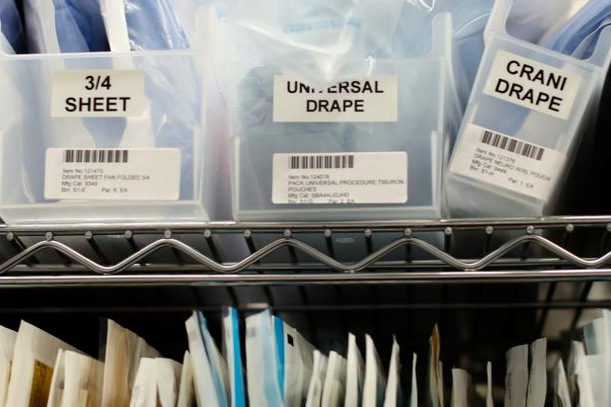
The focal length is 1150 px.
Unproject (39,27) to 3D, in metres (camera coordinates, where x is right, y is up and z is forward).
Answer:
(-0.24, 0.16, 1.01)

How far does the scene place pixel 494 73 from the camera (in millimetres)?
898

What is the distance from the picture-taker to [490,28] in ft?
2.96

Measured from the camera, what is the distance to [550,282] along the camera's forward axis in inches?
37.9

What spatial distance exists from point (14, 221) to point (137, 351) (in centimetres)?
17

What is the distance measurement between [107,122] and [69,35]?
125 mm

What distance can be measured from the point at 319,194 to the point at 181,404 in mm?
203

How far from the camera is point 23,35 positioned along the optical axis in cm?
105

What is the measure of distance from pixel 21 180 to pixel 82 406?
0.19 meters

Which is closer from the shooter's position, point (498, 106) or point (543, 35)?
point (498, 106)

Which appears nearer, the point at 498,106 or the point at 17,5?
the point at 498,106

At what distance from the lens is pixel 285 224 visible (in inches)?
35.8

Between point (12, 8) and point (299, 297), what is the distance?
1.32 feet

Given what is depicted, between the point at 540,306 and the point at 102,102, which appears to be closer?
the point at 102,102

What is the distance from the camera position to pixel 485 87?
2.94 feet

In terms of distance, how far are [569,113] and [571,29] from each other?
0.44 ft

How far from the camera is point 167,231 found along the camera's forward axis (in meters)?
0.91

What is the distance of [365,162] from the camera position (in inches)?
35.6

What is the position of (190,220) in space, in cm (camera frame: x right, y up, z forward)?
(-9, -1, 92)

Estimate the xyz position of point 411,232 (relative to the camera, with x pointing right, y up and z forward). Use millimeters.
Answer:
(84, -23, 917)

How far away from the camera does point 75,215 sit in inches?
36.1
